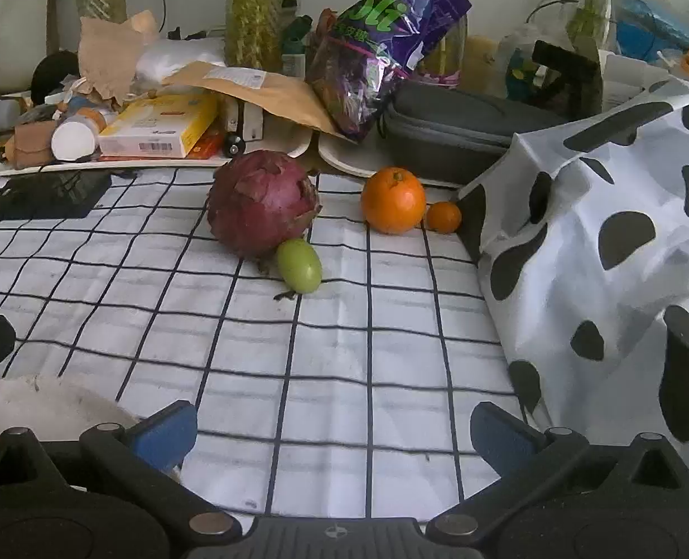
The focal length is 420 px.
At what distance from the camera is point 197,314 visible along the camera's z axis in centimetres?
25.7

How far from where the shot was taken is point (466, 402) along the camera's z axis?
225mm

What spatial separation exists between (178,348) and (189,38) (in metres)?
0.705

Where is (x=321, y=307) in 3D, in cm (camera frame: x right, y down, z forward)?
(-1.5, 1.8, 26.9)

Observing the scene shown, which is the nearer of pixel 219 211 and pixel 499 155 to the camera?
pixel 219 211

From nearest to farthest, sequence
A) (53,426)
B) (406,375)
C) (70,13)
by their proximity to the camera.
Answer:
(53,426)
(406,375)
(70,13)

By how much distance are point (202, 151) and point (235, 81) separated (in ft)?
0.274

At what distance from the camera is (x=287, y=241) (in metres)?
0.277

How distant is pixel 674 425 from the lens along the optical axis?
149 mm

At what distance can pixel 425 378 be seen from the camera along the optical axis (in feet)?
0.772

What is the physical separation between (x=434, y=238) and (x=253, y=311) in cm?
16.1

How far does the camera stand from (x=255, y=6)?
1.377ft

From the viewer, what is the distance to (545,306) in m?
0.244

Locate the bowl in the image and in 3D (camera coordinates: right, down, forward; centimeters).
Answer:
(39,395), at (-16.0, 5.8, 17.0)

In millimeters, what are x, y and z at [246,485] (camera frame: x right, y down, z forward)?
(-47, 98, 179)

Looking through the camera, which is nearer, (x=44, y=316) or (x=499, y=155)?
(x=44, y=316)

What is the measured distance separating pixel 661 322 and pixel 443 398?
0.136m

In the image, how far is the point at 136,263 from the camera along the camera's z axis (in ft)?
0.943
